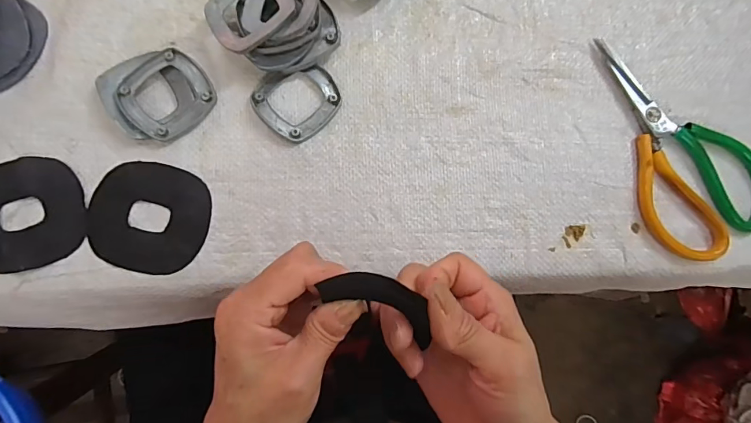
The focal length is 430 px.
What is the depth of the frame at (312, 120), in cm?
33.1
